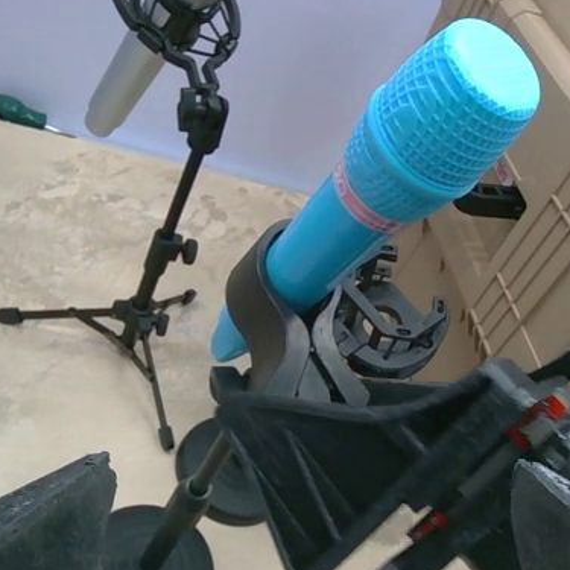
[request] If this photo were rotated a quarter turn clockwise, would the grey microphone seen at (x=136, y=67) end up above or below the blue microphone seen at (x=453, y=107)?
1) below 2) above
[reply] 2)
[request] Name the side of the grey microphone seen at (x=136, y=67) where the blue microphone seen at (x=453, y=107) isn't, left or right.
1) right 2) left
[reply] 2)
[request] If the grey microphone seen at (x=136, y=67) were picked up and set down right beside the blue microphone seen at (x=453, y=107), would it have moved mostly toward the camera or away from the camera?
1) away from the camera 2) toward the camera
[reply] 2)
